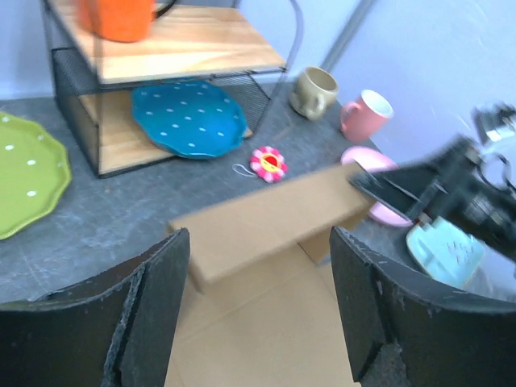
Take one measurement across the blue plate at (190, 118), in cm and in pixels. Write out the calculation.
Actual size ≈ 19.1 cm
Opposite edges: (135, 119), (245, 119)
Apparent size = 245 - 135 = 110 px
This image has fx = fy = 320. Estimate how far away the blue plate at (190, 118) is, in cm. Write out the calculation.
Distance = focal length * actual size / apparent size = 320 * 19.1 / 110 = 55.6 cm
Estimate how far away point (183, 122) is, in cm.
53.6
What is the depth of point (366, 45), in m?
0.790
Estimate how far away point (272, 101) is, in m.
0.722
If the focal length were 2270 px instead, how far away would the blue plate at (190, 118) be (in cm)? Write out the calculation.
Distance = focal length * actual size / apparent size = 2270 * 19.1 / 110 = 394.2 cm
